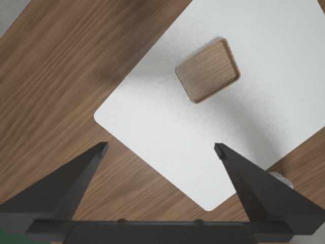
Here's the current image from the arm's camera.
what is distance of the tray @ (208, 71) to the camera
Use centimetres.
24.1 centimeters
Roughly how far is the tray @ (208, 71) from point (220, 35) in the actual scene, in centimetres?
5.9 centimeters
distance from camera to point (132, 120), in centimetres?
26.5 centimeters
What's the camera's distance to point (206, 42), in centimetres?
23.1 centimeters
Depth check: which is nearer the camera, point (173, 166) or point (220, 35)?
Point (220, 35)
